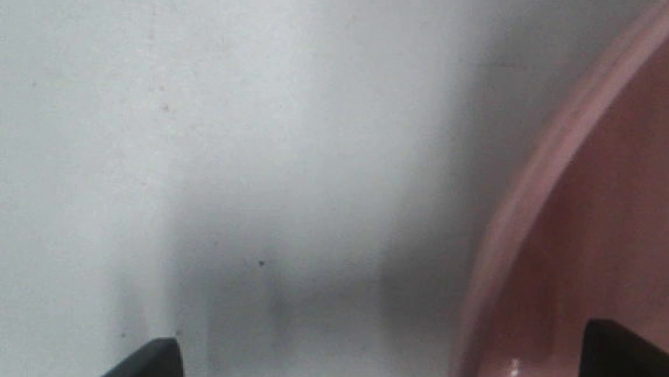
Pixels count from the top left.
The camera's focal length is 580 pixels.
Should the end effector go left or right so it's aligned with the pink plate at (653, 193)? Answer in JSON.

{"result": "right"}

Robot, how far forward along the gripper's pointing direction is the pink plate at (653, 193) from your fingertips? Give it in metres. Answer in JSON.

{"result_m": 0.008}

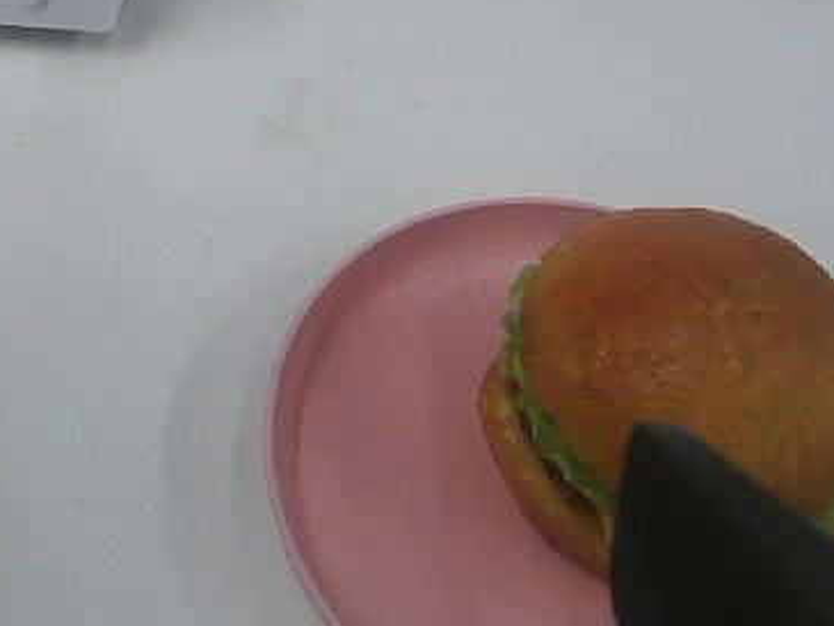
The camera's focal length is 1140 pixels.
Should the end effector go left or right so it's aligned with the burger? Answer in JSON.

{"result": "right"}

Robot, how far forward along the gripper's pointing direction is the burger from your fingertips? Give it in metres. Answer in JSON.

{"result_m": 0.165}

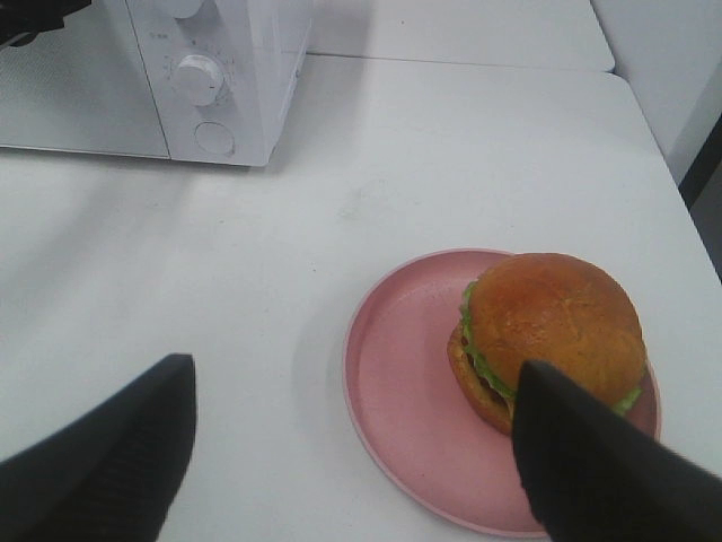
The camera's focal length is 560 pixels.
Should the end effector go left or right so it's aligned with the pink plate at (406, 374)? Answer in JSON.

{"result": "right"}

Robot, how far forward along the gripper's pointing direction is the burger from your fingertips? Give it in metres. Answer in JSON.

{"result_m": 0.162}

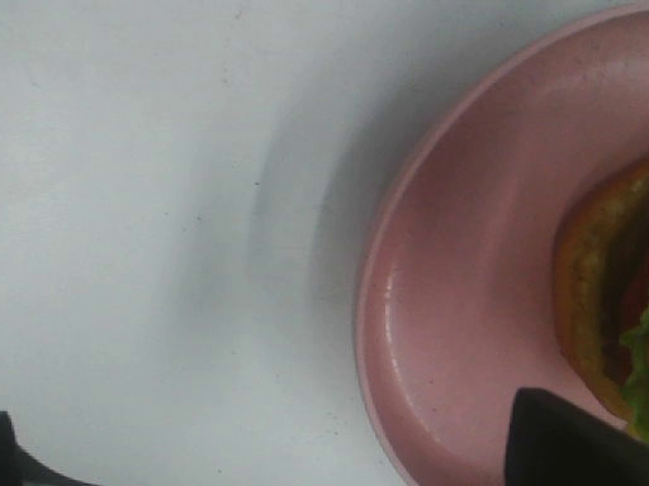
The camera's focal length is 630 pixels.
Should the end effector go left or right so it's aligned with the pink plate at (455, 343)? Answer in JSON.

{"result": "right"}

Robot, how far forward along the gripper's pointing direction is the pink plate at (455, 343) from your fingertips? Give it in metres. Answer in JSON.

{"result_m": 0.118}

